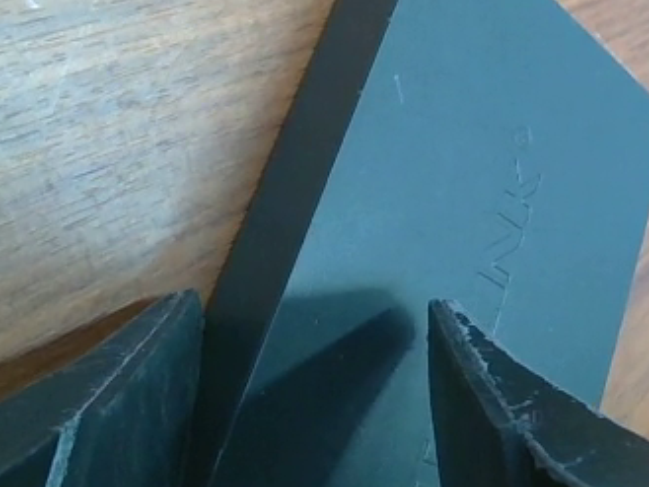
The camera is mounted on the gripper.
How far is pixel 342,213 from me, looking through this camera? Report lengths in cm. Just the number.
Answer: 14.5
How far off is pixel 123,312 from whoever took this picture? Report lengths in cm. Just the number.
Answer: 14.8
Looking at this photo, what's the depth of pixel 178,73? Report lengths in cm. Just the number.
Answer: 15.2
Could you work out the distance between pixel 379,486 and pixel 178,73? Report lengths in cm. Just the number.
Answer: 9.0
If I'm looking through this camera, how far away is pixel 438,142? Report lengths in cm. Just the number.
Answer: 15.8
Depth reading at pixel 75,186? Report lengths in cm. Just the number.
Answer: 14.2
